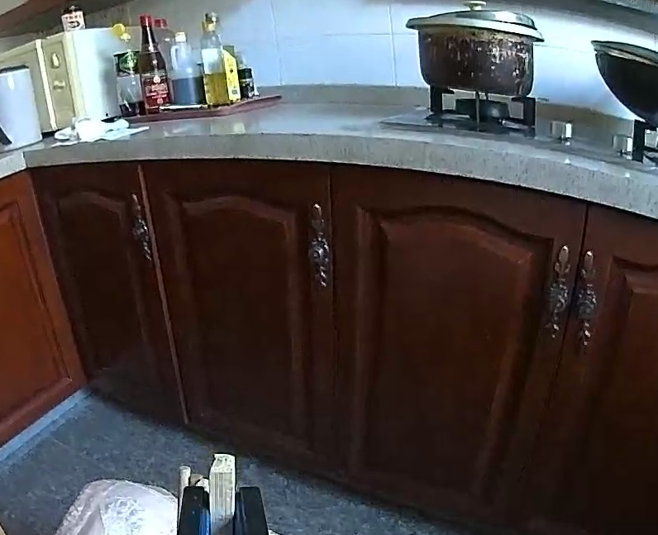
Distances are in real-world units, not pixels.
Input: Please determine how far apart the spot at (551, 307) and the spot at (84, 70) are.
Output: Approximately 1.23m
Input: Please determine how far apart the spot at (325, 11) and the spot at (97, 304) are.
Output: Approximately 0.98m
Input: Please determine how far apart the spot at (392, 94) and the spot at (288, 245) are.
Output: Approximately 0.60m
